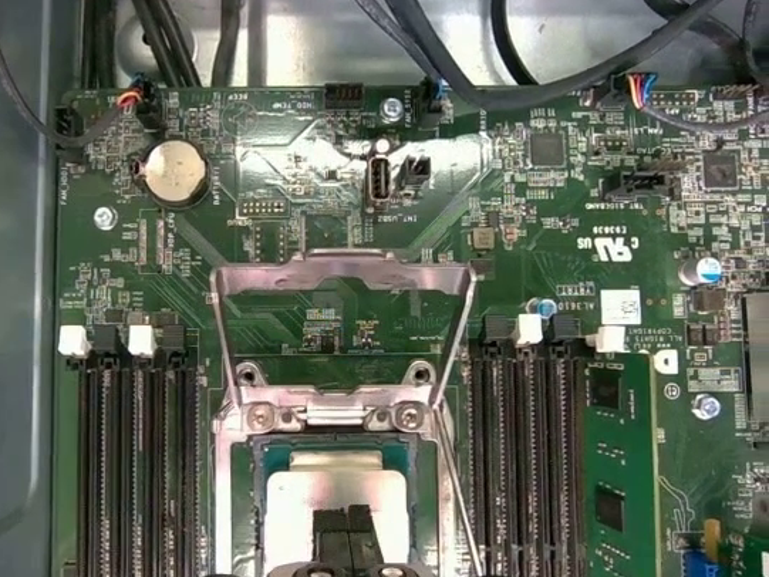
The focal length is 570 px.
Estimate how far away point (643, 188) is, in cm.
18.0
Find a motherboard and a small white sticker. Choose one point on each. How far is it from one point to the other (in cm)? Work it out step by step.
Motherboard: pixel (373, 216), depth ~ 18.5 cm
Small white sticker: pixel (621, 310), depth ~ 18.3 cm
Difference in the image plane ~ 8.7 cm
Depth difference = 18.5 - 18.3 = 0.2 cm
Straight-line distance = sqrt(difference in the image plane**2 + depth difference**2) = sqrt(8.7**2 + 0.2**2) = 8.7 cm
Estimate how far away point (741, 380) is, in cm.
18.2
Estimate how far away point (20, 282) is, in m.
0.17
